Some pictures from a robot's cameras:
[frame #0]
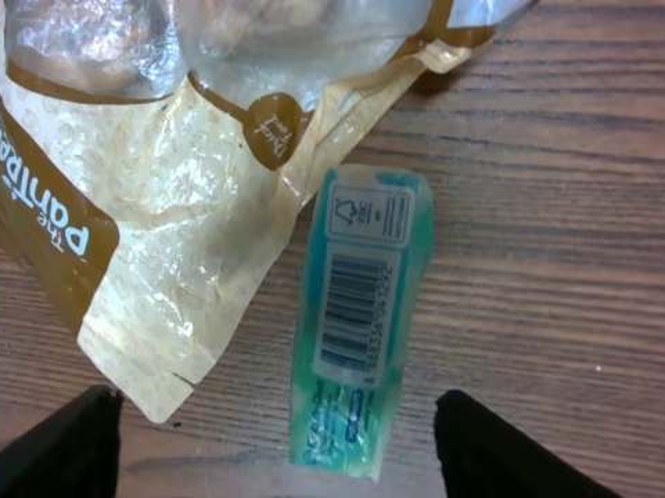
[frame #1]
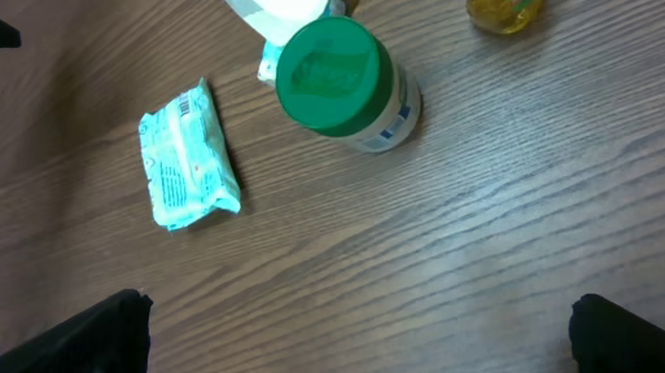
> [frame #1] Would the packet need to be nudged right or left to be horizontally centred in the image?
right
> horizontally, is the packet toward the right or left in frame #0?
left
